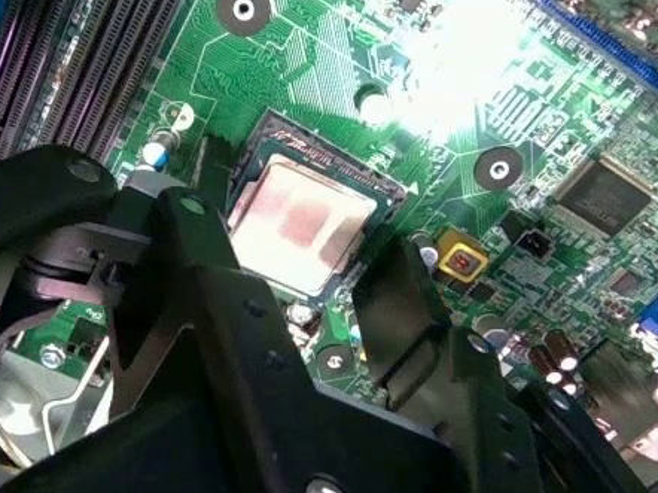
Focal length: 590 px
Is the chip seen at x=600, y=194 small enough across to fit a 1.1 in opening?
Yes
